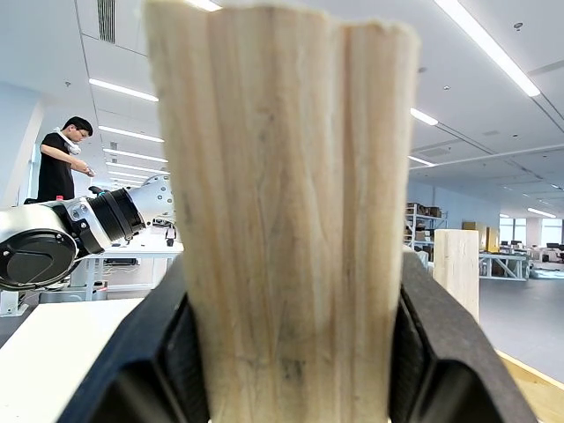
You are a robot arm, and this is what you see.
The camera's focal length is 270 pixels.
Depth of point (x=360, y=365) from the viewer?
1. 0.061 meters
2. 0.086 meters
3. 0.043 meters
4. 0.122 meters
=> 1. 0.061 meters
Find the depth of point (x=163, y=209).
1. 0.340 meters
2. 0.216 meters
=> 1. 0.340 meters
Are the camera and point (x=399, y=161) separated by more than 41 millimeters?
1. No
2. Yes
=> 2. Yes
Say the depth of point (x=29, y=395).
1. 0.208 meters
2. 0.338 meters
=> 2. 0.338 meters
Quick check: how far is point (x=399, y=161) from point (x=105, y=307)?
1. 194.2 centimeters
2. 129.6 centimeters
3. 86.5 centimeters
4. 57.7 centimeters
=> 3. 86.5 centimeters
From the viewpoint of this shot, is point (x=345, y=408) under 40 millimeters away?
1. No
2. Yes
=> 1. No
